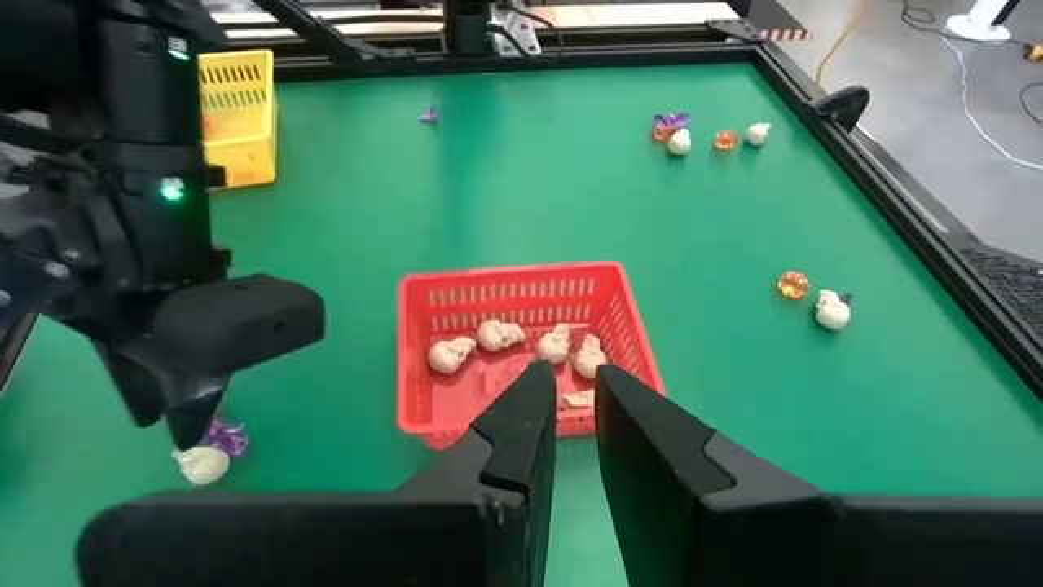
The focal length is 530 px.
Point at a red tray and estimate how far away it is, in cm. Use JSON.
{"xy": [538, 295], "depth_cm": 37.4}
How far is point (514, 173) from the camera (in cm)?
51.5
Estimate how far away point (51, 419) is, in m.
0.329
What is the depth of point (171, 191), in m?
0.226
